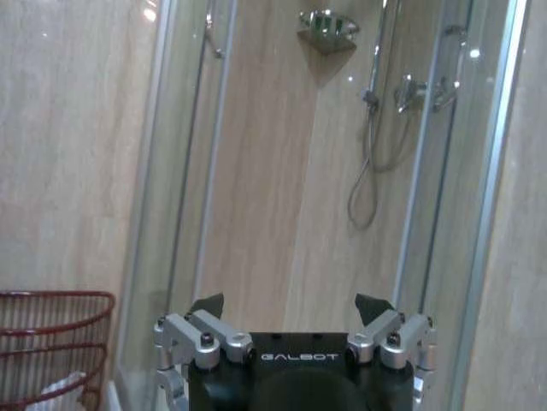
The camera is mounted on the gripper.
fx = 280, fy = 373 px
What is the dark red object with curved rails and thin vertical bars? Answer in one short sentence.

It is a wire basket.

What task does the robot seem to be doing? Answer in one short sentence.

The robot seems to be facing a glass-walled shower with its gripper empty, but the exact task isn't clear.

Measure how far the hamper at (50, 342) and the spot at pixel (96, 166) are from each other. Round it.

44 centimetres

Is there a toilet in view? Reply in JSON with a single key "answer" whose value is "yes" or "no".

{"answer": "no"}

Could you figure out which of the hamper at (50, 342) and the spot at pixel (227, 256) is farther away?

the spot at pixel (227, 256)

